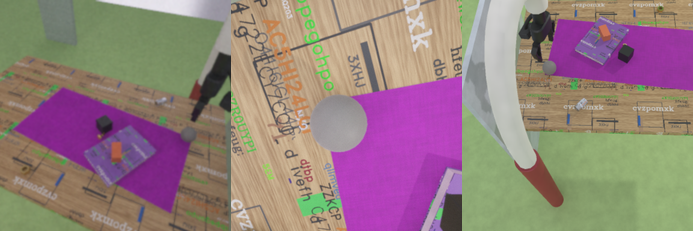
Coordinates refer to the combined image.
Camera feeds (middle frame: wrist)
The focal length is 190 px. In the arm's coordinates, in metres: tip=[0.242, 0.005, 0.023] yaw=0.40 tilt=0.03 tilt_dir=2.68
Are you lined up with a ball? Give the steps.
Ball: at (338, 123)
Going straight down, the gripper lands at: (335, 136)
Offset right in the picture ≈ 0.002 m
Offset up in the picture ≈ 0.011 m
Picture right, in the arm's axes = (cos(yaw), sin(yaw)) = (cos(0.40), sin(0.40)) = (0.921, 0.389)
Picture up, in the arm's axes = (-sin(yaw), cos(yaw)) = (-0.389, 0.921)
Move = offset right × picture right + offset up × picture up = 0.002 × (0.921, 0.389) + 0.011 × (-0.389, 0.921) = (-0.002, 0.011) m
Target = tip + move = (0.242, 0.005) + (-0.002, 0.011) = (0.240, 0.016) m
Length of the move = √((-0.002)² + 0.011²) = 0.011 m
Lined up (within 0.02 m)? 0.011 < 0.02, so yes
